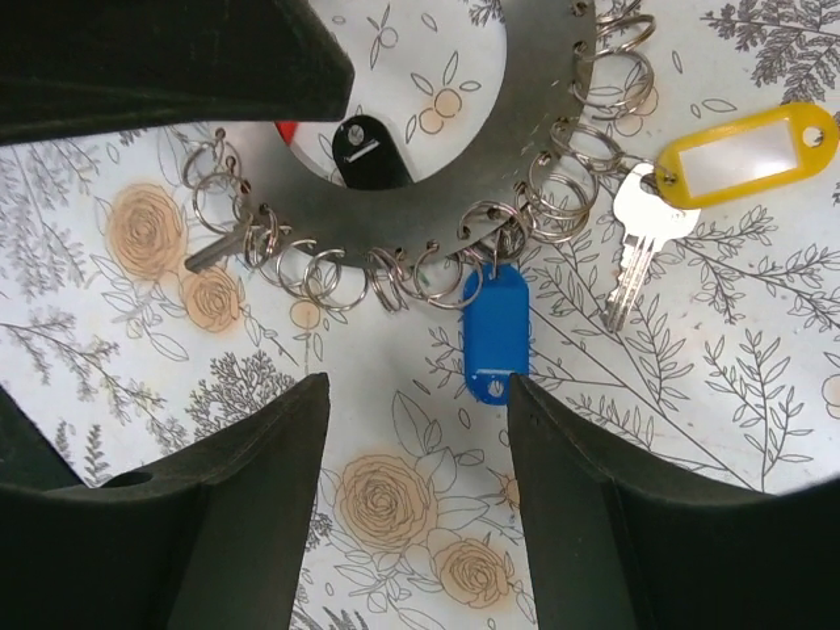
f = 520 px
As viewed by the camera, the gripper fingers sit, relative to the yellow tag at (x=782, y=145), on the left.
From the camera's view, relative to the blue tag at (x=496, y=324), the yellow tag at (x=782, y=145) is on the right.
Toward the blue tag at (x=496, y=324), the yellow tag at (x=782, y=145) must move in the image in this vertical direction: down.
